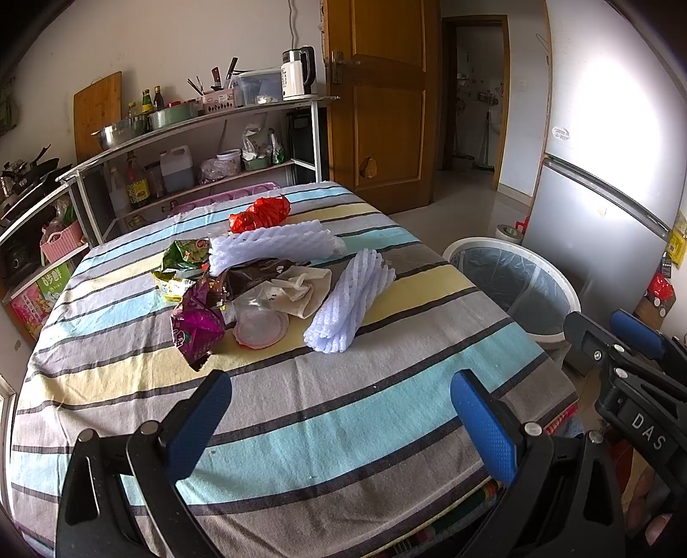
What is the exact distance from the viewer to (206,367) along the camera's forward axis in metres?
0.187

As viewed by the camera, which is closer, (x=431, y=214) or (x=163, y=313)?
(x=163, y=313)

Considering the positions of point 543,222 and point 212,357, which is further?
point 543,222

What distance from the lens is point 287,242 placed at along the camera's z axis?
0.215 m

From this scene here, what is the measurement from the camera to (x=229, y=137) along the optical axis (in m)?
1.134

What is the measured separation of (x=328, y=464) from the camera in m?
0.133

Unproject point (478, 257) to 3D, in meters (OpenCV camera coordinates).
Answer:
(0.251, -0.069, 0.428)

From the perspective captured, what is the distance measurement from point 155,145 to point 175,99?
26.1 cm

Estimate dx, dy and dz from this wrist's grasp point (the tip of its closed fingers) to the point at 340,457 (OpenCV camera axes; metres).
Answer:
(0.000, 0.062, 0.006)

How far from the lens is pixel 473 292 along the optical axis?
9.73 inches

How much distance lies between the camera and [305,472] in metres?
0.129

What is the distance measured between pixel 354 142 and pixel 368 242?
3.700ft

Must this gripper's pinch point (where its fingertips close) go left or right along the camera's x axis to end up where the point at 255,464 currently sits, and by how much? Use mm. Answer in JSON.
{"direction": "left", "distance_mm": 51}

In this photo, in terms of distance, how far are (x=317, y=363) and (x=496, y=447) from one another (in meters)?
0.145

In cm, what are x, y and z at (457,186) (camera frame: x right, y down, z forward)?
(110.0, -101.5, 215.2)

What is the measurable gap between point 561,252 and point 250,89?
137.9cm

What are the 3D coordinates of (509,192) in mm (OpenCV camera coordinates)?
(1679, -1012, 2076)

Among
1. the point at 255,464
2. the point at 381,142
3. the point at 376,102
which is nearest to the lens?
the point at 255,464

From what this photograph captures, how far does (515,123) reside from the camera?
1649 mm

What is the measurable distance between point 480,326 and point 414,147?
1533 millimetres

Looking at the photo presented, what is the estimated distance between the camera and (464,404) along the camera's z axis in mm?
93

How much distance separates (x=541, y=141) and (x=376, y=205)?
5.864 ft

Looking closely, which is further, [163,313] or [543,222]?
[543,222]

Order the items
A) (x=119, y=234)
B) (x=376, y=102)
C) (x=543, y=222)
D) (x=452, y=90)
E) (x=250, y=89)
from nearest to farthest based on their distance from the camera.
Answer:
(x=543, y=222), (x=250, y=89), (x=119, y=234), (x=376, y=102), (x=452, y=90)

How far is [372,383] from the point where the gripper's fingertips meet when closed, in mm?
59

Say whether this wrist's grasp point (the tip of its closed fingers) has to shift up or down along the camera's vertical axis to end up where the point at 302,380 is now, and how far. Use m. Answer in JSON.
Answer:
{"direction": "down", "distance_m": 0.026}

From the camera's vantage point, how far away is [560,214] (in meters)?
0.563
